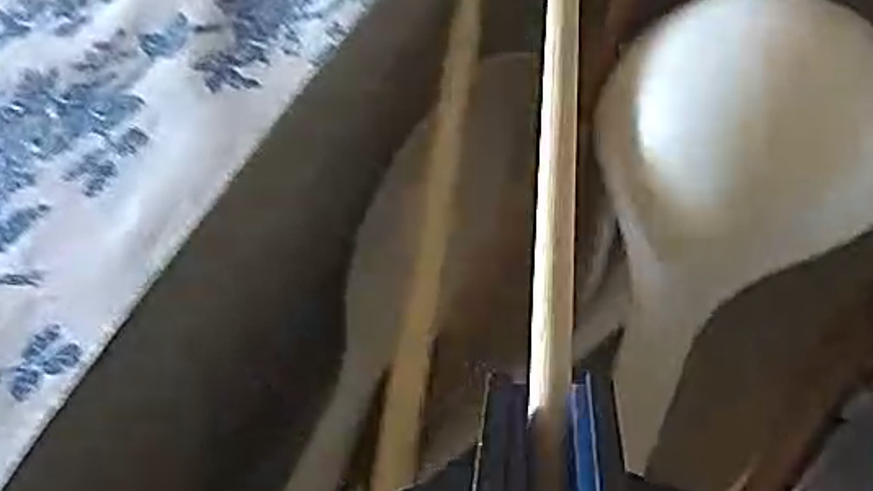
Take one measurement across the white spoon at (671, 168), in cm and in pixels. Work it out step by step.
True span ≈ 4.0 cm
Endpoints: (600, 100), (777, 270)
Span in the image = √((777 - 600)² + (270 - 100)²) = 245 px
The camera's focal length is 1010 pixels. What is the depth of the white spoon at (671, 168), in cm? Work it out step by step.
Depth = focal length · true span / span in the image = 1010 · 4.0 / 245 = 16.5 cm
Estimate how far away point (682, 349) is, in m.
0.149
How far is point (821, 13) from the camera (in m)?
0.162
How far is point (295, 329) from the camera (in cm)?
16.8
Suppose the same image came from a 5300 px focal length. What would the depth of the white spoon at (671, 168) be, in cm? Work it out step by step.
Depth = focal length · true span / span in the image = 5300 · 4.0 / 245 = 86.5 cm
